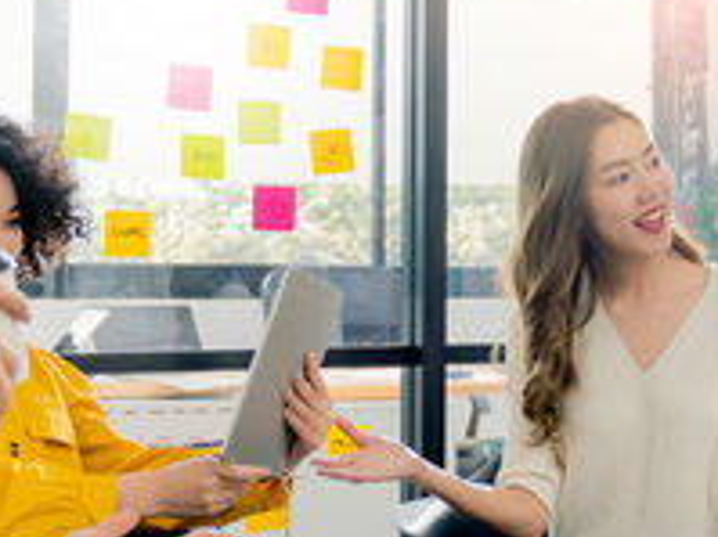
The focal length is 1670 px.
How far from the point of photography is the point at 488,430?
320 cm

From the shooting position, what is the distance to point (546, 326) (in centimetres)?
231

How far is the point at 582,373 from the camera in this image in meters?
2.31

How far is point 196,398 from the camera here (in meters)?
2.94

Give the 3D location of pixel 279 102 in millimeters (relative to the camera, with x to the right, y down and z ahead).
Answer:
(-133, -288, 2958)

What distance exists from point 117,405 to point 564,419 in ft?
4.11

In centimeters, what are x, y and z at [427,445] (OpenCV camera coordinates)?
(12, 31, 294)

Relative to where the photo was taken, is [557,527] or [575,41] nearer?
[557,527]

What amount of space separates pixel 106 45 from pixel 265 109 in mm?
282

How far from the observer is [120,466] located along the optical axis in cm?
225

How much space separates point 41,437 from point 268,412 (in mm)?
322

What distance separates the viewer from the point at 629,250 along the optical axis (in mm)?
2350

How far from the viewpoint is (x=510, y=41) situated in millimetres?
3097

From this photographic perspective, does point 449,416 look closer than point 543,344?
No

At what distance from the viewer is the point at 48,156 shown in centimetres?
232

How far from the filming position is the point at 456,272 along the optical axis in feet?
9.91

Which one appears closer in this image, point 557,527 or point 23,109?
point 557,527

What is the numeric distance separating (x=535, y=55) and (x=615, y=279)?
2.79ft

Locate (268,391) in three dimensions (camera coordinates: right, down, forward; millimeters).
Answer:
(-102, 143, 1985)

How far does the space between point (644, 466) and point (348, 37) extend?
1082 millimetres

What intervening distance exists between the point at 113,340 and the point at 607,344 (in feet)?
2.99
